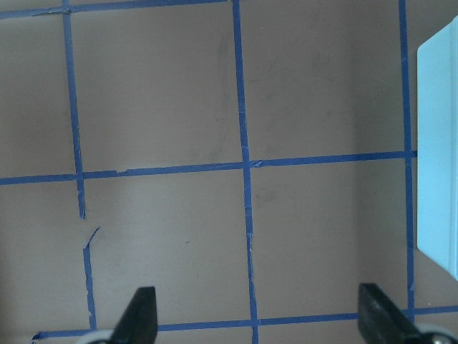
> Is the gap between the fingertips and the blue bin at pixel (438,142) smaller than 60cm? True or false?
true
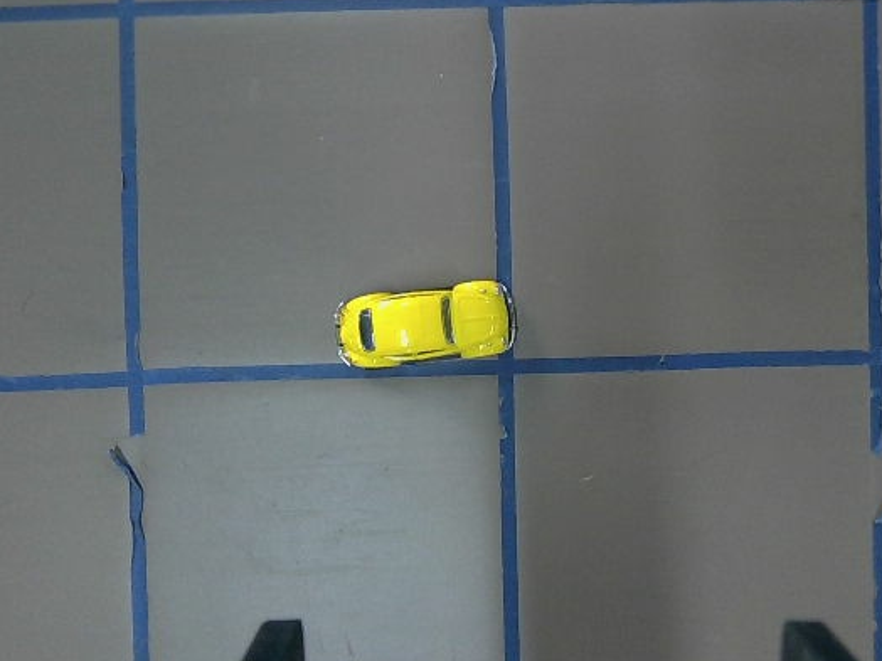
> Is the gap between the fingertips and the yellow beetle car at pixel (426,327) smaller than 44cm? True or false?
true
